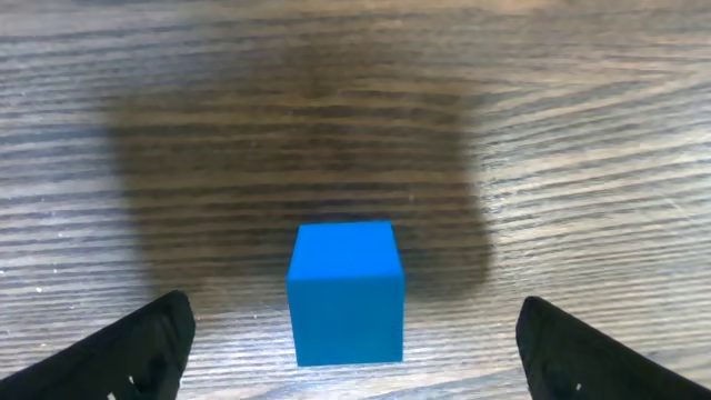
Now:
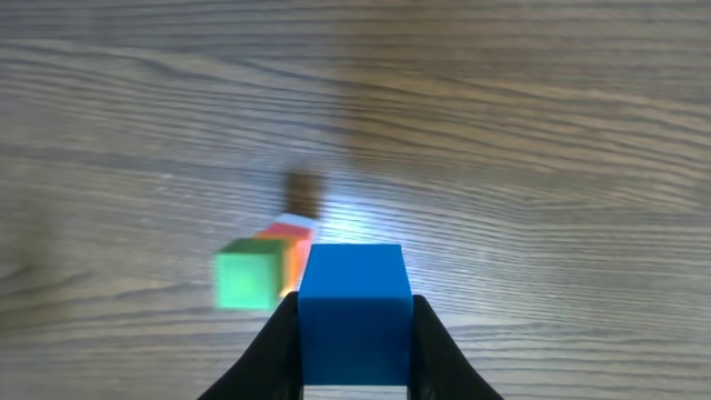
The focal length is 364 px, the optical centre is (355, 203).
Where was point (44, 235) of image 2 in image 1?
out of view
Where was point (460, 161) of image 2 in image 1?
[315, 37]
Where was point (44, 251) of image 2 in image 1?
out of view
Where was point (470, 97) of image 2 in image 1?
out of view
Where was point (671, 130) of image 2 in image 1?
out of view
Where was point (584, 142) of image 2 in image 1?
out of view
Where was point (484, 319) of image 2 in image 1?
[445, 377]
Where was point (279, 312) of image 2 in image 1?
on the gripper
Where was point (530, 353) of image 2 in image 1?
out of view
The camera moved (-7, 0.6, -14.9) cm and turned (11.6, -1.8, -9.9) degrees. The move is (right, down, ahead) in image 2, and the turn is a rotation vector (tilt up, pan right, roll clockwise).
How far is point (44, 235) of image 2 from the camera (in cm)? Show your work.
In image 1: out of view, so can't triangulate
Depth by eye ≈ 26.2 cm
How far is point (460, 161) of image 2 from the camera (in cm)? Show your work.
In image 1: (315, 37)
Lens distortion: small
Corrected for the turn = (315, 37) rotated by (-11.6, 1.8, 9.9) degrees = (350, 116)
Parallax in x = 350 - 460 = -110 px
Pixels from centre = 350 - 355 = -5 px
Depth = (focal length · move right - pixels from centre · move ahead) / parallax = (364 · (-7) - (-5) · (-14.9)) / (-110) = (-2548 - 74.5) / (-110) = -2622.5 / (-110) = 23.8 cm
